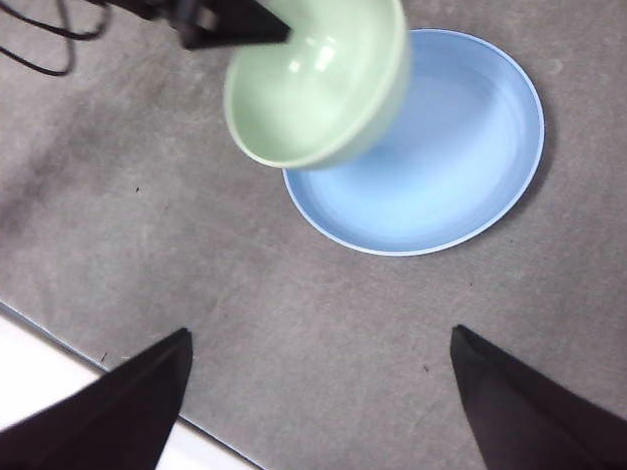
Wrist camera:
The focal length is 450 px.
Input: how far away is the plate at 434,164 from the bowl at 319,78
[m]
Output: 0.113
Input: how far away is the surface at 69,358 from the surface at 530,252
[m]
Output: 0.387
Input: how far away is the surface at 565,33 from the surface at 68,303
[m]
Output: 0.491
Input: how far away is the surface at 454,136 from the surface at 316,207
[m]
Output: 0.125
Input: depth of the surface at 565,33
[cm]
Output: 36.8
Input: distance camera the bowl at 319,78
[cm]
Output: 34.8
